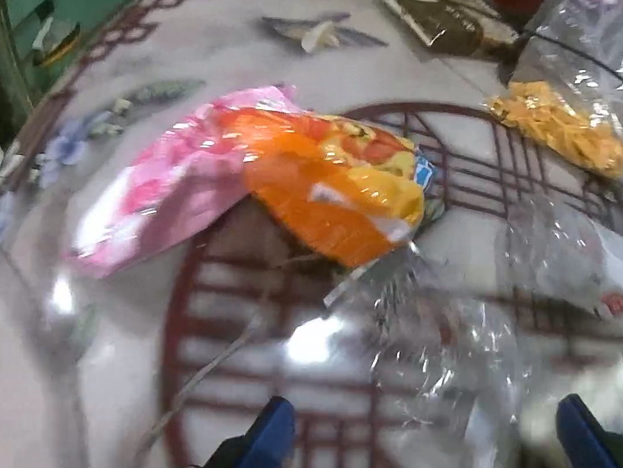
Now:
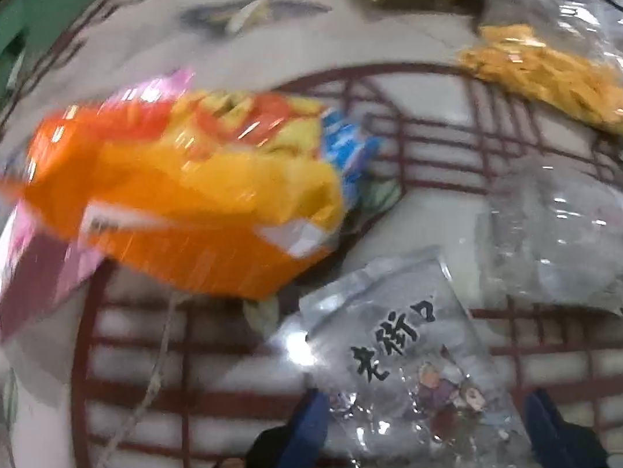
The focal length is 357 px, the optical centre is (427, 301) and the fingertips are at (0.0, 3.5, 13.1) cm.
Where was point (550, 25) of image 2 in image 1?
[563, 86]
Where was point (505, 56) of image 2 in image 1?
[525, 108]
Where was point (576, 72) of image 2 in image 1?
[578, 126]
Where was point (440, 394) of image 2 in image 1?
[465, 353]
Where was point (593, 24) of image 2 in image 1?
[596, 89]
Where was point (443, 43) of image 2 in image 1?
[477, 89]
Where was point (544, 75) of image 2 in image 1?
[553, 126]
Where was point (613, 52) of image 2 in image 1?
[609, 112]
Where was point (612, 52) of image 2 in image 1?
[609, 112]
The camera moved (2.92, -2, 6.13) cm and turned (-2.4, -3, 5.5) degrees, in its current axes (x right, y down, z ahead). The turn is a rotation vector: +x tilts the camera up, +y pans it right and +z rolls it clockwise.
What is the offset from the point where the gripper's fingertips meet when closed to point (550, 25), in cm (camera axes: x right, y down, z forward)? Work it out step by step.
Match in image 1: (563, 86)
Lens distortion: too large to triangulate
Estimated depth ≈ 17.9 cm
Right of the camera ≈ 8.4 cm
Down from the camera ≈ -18.9 cm
From the fingertips = (right, down, depth) - fingertips = (8.4, -18.9, 17.9) - (0.0, 3.5, 13.1) = (8.4, -22.4, 4.8) cm
Between the fingers? no
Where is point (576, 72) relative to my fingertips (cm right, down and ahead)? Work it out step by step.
Match in image 1: (578, 126)
Lens distortion: too large to triangulate
Estimated depth ≈ 19.6 cm
Right of the camera ≈ 10.4 cm
Down from the camera ≈ -16.0 cm
From the fingertips = (right, down, depth) - fingertips = (10.4, -16.0, 19.6) - (0.0, 3.5, 13.1) = (10.4, -19.5, 6.5) cm
Between the fingers? no
